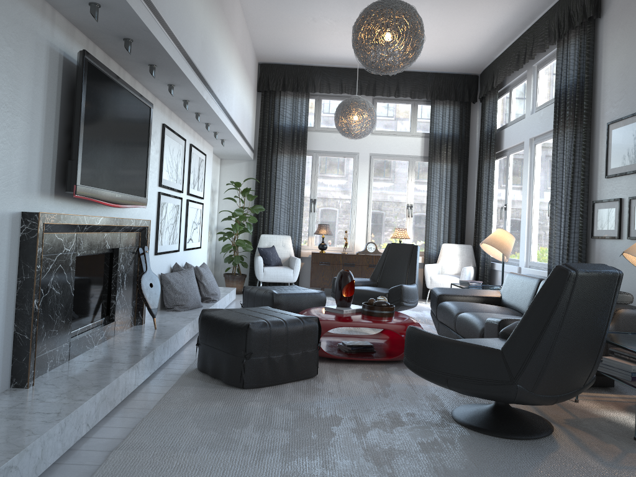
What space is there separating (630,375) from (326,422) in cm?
148

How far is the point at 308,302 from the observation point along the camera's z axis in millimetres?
4774

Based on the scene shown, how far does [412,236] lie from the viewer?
318 inches

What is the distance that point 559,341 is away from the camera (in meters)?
2.29

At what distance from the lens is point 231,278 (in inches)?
290

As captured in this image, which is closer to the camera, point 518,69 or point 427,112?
point 518,69

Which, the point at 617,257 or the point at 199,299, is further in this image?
the point at 199,299

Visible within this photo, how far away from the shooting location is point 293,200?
7.93 metres

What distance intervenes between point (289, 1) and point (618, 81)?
10.7ft

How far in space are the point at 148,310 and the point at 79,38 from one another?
1861 mm

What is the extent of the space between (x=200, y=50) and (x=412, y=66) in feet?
14.6

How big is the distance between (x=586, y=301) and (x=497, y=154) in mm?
5514

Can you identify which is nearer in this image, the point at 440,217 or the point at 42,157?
the point at 42,157

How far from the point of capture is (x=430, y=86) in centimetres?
796

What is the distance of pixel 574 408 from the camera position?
9.86 feet

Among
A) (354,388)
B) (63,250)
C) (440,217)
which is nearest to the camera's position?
(63,250)

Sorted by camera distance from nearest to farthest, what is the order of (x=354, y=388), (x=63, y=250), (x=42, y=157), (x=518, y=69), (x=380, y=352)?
(x=42, y=157) < (x=63, y=250) < (x=354, y=388) < (x=380, y=352) < (x=518, y=69)

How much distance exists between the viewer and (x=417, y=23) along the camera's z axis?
385cm

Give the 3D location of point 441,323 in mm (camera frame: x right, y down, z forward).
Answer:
(1059, 924, 4730)

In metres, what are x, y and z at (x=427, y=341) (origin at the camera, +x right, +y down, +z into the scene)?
(0.52, 0.60, 2.62)

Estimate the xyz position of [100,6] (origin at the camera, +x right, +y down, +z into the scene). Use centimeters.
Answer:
(-101, -97, 255)

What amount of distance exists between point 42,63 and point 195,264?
3851mm

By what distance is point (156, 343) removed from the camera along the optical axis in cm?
341
